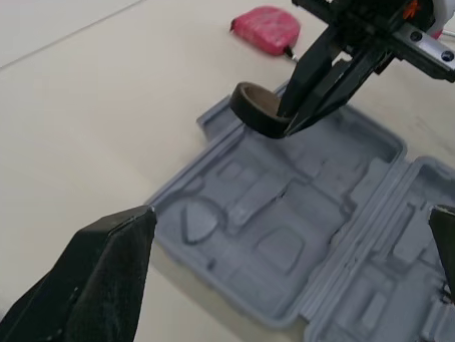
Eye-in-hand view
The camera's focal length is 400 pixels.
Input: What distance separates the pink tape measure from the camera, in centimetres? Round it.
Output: 40
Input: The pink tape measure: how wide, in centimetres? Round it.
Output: 7
